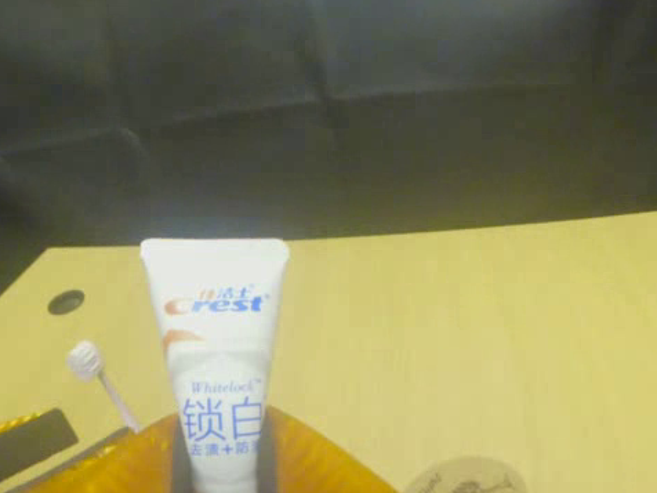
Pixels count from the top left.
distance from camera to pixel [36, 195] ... 650 mm.
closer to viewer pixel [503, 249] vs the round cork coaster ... The round cork coaster.
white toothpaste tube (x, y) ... [217, 356]
